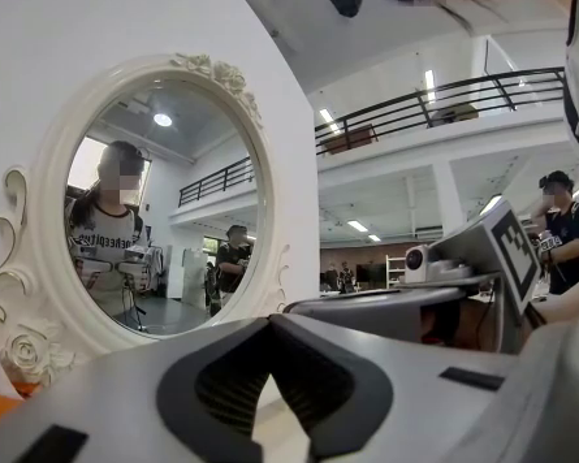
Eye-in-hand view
Between the surface at (x=379, y=154) and the surface at (x=256, y=280), what's closest to the camera? Tell me briefly.
The surface at (x=256, y=280), by the look of it.
What's the range from the camera to the surface at (x=228, y=105)? Round it. Answer in a sentence.
It's about 0.4 m away.
Tell me whether the surface at (x=405, y=76) is closer to the camera than the surface at (x=299, y=177). Reply YES or NO.
NO
What's the camera's distance to the surface at (x=351, y=152)? Round it. Tell me briefly.
Depth: 2.7 m.
Please determine how far apart the surface at (x=405, y=76) and the surface at (x=256, y=280) are. Round it. Tell me briefly.
Straight line: 4.2 m.
From where this photo was taken, how far away is the surface at (x=333, y=92)? Round it. Answer in a sentence.
I'd estimate 3.2 m.
